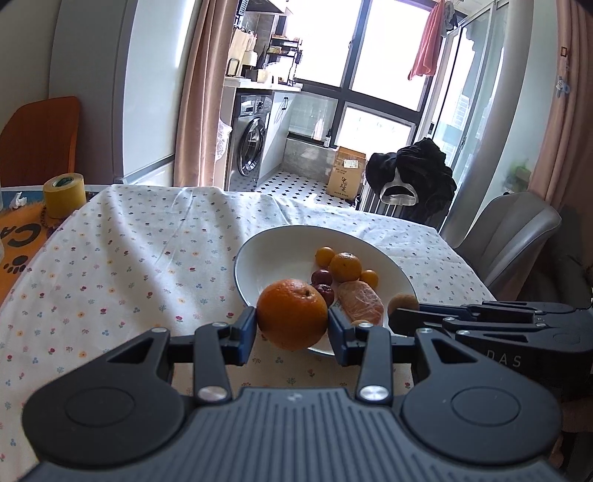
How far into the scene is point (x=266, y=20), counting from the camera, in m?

Around 2.081 m

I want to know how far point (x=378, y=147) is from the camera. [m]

Around 2.660 m

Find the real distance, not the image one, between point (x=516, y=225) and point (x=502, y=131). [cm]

Around 44.8 cm

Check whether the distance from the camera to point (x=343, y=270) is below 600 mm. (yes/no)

Yes

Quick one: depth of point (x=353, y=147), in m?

Around 2.729 m

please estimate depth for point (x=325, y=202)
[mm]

Around 2419 mm

